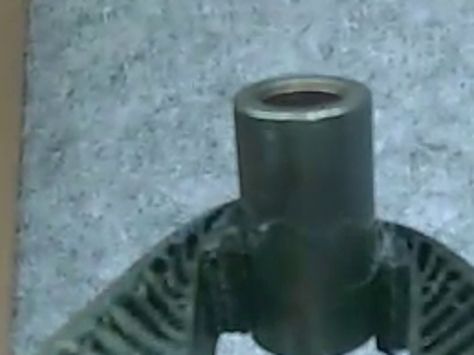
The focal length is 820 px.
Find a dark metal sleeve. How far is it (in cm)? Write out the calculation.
Pixel: (302, 129)
Opposite edges: (241, 222), (375, 213)
Span in the image = sqrt((375 - 241)^2 + (222 - 213)^2) = 134 px
True span ≈ 1.7 cm
Distance = focal length * true span / span in the image = 820 * 1.7 / 134 = 10.4 cm
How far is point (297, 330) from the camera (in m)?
0.106
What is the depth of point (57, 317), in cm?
19.7
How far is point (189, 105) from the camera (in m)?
0.208
